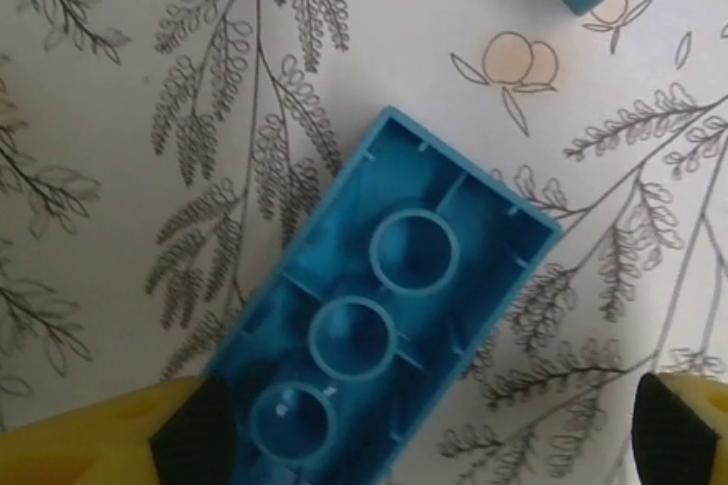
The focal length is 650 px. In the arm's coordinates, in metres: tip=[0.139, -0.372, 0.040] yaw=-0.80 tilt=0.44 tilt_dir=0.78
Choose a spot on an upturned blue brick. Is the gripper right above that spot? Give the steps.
Upturned blue brick: pixel (383, 417)
Spot straight below the gripper: (433, 398)
Offset right in the image ~ -0.008 m
Offset up in the image ~ -0.004 m
Image right, in the arm's axes = (cos(yaw), sin(yaw)) = (cos(-0.80), sin(-0.80)) = (0.697, -0.717)
Image up, in the arm's axes = (-sin(yaw), cos(yaw)) = (0.717, 0.697)
Move = offset right * image right + offset up * image up = -0.008 * (0.697, -0.717) + (-0.004) * (0.717, 0.697) = (-0.008, 0.003) m
Target = tip + move = (0.139, -0.372) + (-0.008, 0.003) = (0.131, -0.369) m
Length of the move = sqrt((-0.008)**2 + 0.003**2) = 0.009 m
Lined up (within 0.02 m)? 0.009 < 0.02, so yes
